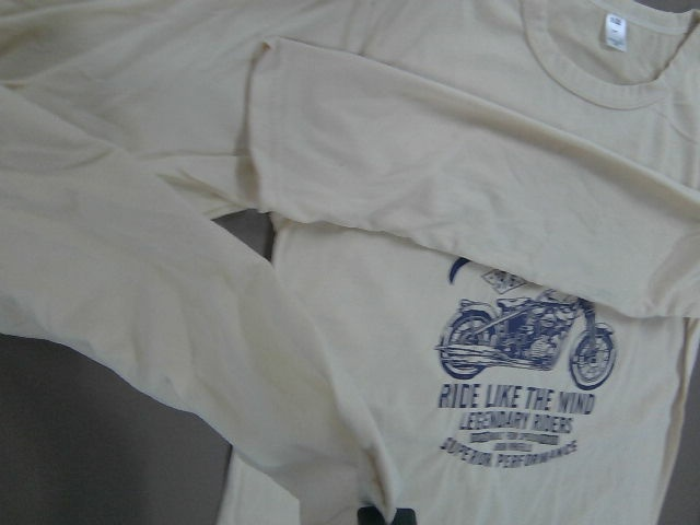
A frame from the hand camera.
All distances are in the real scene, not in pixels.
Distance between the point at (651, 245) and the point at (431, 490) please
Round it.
26 centimetres.

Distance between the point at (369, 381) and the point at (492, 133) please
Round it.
18 centimetres.

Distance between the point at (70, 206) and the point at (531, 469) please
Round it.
36 centimetres.

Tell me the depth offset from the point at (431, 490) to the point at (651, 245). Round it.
6 centimetres.

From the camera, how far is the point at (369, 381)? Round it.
33 centimetres.

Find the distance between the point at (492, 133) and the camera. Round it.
34 centimetres.

